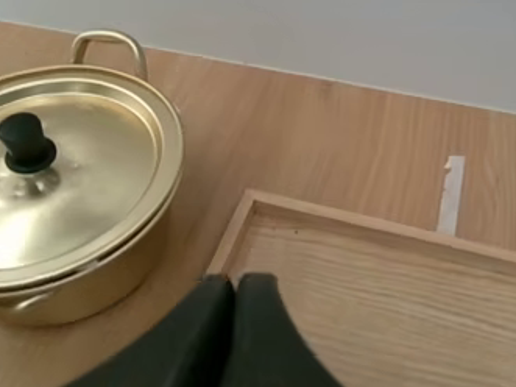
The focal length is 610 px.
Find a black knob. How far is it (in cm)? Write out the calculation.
Pixel: (30, 153)
Opposite edges: (11, 115), (39, 171)
Size in the image = √((39 - 11)² + (171 - 115)²) = 63 px
Physical size ≈ 3.4 cm
Distance from the camera = focal length × physical size / size in the image = 610 × 3.4 / 63 = 32.9 cm
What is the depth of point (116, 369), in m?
0.08
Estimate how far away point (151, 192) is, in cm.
32.5
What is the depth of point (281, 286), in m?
0.36
